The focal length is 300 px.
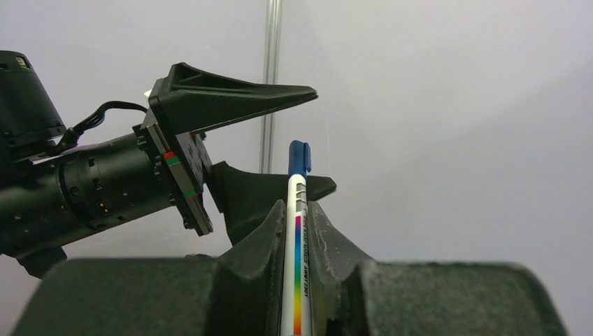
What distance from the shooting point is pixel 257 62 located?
872mm

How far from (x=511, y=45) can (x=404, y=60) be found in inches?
7.92

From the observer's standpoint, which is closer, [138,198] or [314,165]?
[138,198]

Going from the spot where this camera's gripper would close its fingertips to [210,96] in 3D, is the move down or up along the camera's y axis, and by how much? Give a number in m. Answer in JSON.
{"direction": "up", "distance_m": 0.057}

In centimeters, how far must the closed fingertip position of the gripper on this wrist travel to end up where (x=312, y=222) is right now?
3.4

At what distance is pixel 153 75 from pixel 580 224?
0.877 meters

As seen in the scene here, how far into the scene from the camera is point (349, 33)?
0.752 metres

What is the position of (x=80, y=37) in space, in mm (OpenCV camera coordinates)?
(-388, -237, 530)

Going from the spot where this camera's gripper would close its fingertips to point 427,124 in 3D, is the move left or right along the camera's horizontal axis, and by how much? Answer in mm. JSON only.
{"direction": "right", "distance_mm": 286}

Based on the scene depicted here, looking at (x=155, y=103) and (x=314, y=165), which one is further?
(x=314, y=165)

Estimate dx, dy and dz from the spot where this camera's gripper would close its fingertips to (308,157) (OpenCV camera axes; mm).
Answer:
(6, -27, 39)

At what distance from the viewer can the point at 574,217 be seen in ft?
1.778

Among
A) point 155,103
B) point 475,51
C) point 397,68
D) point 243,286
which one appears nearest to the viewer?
point 243,286

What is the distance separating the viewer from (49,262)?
0.677 feet

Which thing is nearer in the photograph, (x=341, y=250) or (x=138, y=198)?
(x=341, y=250)

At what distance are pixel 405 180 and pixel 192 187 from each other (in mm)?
623

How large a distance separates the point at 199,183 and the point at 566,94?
25.67 inches

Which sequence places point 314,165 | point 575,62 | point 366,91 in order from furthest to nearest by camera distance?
point 314,165
point 366,91
point 575,62

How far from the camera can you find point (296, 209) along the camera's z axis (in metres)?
0.140

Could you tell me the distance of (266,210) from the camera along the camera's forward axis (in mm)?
202

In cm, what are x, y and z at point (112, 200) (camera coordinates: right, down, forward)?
(-11.5, 1.8, 18.5)

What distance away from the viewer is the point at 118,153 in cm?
18.5

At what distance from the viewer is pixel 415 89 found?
0.677 m

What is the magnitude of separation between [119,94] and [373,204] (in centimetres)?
62.1

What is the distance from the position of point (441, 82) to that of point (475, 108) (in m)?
0.089

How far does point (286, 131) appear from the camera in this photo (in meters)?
0.907

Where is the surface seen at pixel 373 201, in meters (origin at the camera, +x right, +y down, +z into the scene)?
(0.187, 0.078, 0.770)
